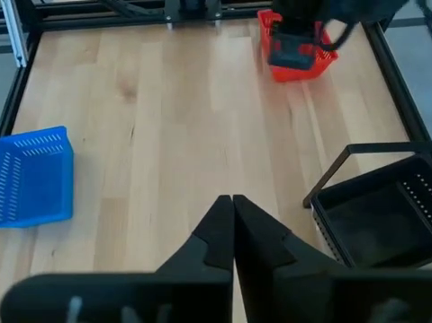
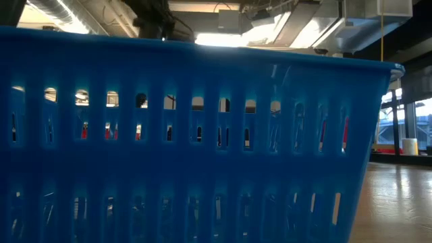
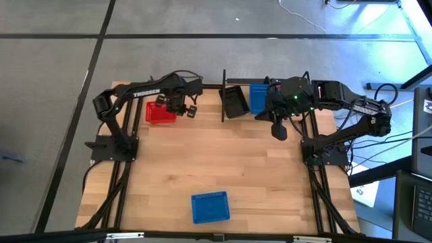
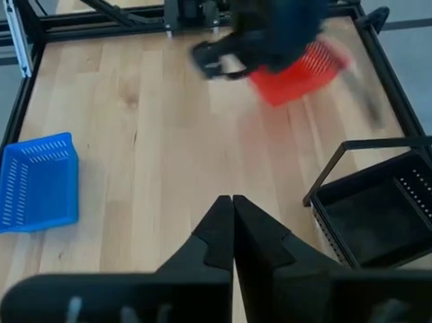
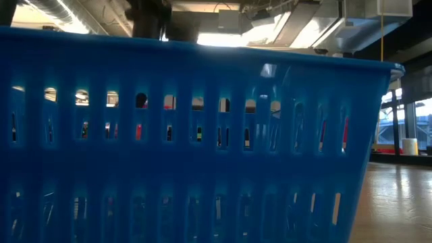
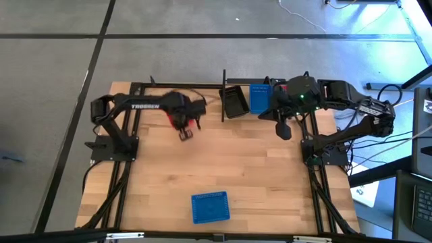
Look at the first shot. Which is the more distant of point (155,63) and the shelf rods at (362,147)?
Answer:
Farther: point (155,63)
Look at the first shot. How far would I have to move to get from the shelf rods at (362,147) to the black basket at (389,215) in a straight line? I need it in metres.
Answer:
They're about 0.158m apart.
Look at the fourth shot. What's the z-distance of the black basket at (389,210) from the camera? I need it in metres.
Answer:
0.418m from the camera.
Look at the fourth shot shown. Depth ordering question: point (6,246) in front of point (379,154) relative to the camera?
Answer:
Yes
